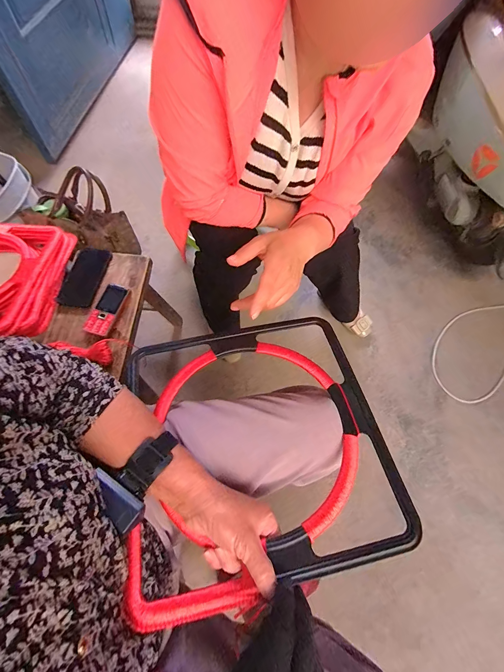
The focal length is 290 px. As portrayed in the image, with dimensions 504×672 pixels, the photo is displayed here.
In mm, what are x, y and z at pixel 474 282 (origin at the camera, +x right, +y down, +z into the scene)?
(847, -203, 1114)

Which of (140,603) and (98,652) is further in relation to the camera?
(140,603)

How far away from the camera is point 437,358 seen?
3.213ft

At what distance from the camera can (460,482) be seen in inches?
32.05

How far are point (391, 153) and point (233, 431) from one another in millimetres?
509

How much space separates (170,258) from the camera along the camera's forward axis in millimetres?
1088

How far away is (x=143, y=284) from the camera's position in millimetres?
702

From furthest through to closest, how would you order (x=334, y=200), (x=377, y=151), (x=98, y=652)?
(x=334, y=200)
(x=377, y=151)
(x=98, y=652)

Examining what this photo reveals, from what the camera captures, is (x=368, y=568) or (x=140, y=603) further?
(x=368, y=568)

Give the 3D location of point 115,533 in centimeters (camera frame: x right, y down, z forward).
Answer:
(-12.9, 18.6, 27.6)

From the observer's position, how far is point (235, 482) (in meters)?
0.372

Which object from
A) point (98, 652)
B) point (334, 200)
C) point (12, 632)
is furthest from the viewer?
point (334, 200)

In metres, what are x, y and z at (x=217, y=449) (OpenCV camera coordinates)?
(-0.044, 0.146, 0.376)

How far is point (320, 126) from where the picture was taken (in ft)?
1.495

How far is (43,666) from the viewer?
7.43 inches

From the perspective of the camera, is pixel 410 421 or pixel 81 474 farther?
pixel 410 421

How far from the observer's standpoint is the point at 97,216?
887 mm

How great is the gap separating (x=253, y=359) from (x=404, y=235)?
85.1 centimetres

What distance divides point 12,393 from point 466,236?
1.371 m

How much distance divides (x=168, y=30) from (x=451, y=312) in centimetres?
112.0

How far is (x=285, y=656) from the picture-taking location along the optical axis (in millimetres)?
250

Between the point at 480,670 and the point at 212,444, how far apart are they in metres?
0.845

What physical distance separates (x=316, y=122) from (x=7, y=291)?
2.222ft
